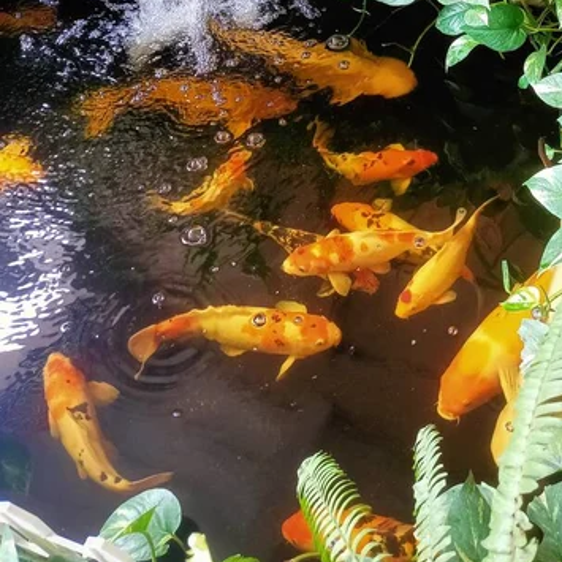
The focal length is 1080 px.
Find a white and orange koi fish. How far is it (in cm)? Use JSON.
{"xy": [244, 331], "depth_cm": 174.6}
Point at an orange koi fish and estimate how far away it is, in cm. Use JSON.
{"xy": [189, 103], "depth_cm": 216.5}
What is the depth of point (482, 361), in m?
1.67
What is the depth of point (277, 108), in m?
2.14
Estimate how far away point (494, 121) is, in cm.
207.1
